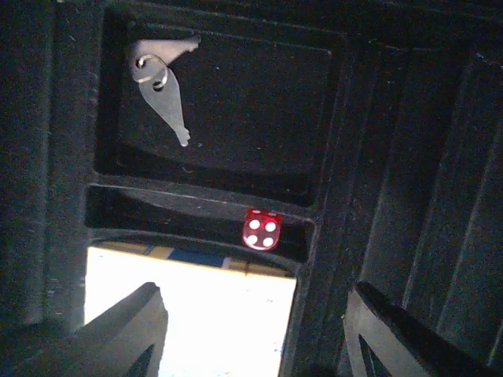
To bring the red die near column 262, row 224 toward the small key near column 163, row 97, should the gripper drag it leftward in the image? Yes
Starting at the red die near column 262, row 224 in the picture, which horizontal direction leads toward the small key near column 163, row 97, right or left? Left
